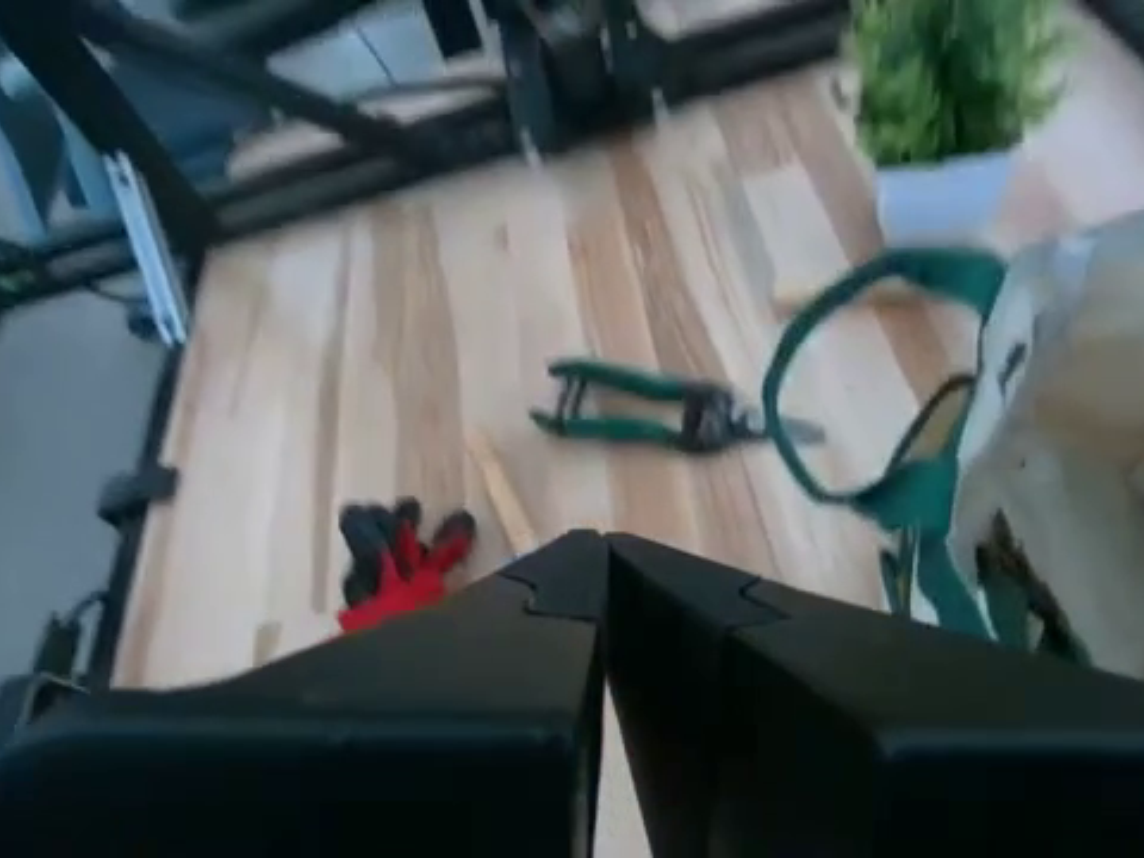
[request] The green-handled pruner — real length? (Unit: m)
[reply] 0.13
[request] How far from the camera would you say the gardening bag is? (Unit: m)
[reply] 0.37
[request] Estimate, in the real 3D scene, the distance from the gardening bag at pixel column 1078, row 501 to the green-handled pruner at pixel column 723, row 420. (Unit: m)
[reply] 0.17
